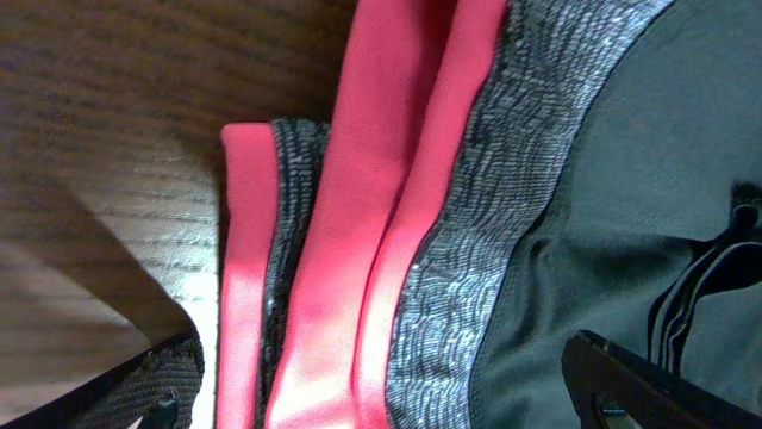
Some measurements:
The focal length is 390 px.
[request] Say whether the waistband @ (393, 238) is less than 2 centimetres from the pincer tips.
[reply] No
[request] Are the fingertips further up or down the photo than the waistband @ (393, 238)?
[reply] Down
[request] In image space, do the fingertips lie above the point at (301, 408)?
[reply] Yes
